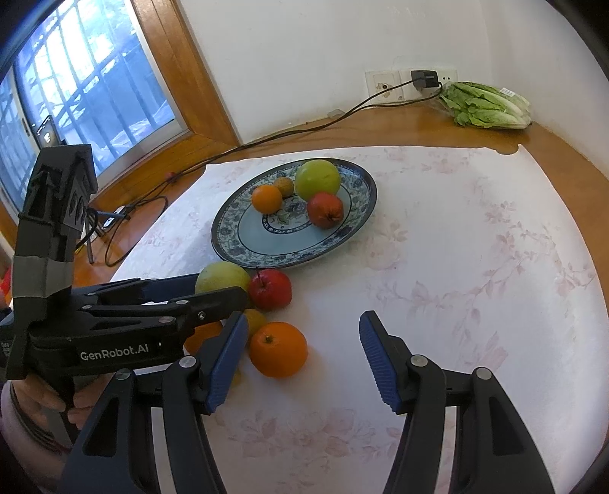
The distance between the lens and the point at x=294, y=401 is 12.4 cm.
Of the white cloth at x=476, y=266 and the black charger at x=424, y=79, the lower depth value goes to the white cloth.
The real-world distance between the point at x=371, y=174 and the point at x=288, y=305 is approximately 18.3 cm.
